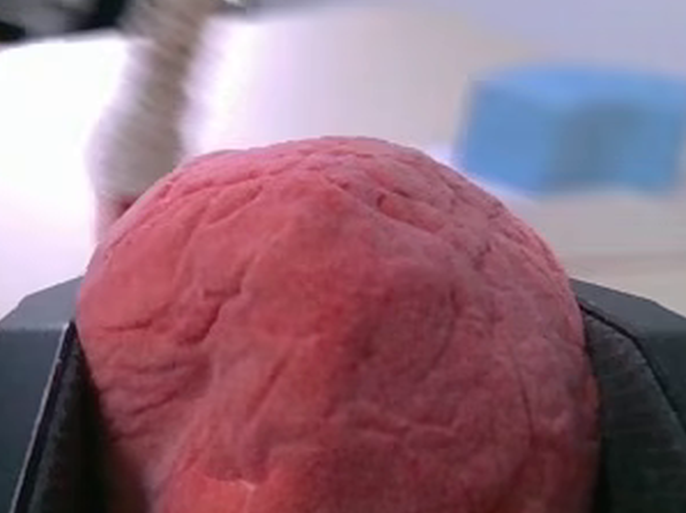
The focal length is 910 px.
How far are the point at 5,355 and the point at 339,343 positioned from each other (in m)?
0.028

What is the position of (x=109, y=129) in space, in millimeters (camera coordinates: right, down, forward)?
(-48, -26, 184)

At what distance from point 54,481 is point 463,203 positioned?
4.4cm

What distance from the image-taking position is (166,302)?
0.073 metres

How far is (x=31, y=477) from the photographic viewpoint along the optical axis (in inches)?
2.41

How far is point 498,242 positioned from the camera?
83 millimetres

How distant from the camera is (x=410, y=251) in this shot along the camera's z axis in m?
0.074

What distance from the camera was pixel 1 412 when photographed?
6.6 cm

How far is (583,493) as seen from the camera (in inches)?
2.97

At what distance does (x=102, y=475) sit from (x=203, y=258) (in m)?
0.020

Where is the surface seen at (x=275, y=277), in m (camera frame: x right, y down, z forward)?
(-0.005, 0.002, 0.071)

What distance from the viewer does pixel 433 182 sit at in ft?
0.276

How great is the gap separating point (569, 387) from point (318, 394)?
2.2cm

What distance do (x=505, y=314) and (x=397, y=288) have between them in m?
0.011

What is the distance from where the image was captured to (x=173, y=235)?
0.252ft

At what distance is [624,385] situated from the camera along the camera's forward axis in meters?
0.076

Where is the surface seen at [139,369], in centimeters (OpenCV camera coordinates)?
(-1.6, 0.9, 7.2)
